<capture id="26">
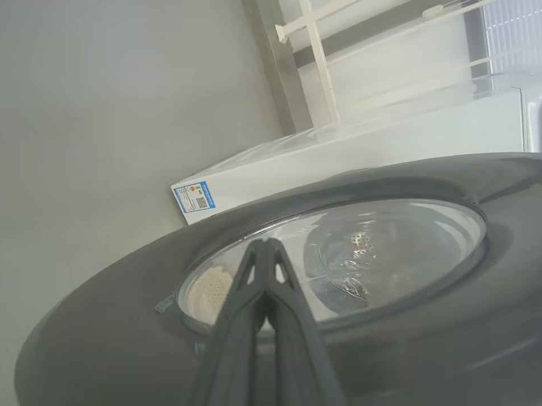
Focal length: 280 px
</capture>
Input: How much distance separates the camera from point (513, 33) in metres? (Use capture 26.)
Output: 0.955 meters
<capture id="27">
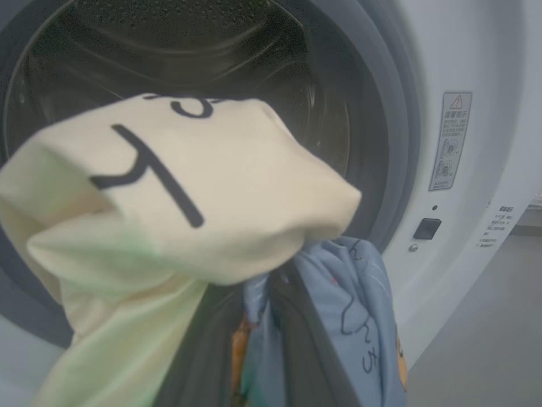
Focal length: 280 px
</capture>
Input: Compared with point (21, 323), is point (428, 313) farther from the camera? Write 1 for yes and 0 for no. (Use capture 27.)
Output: 1
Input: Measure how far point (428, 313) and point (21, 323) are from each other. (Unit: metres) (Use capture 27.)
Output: 0.364 meters
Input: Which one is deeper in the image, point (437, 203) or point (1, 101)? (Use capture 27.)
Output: point (437, 203)
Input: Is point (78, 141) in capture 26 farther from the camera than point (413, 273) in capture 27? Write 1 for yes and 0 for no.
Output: 1
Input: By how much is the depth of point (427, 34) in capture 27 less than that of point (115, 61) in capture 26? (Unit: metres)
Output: 0.454 meters
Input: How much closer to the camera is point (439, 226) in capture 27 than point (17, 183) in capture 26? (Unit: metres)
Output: 0.188 meters
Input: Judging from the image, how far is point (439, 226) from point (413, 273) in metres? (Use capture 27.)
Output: 0.057 meters
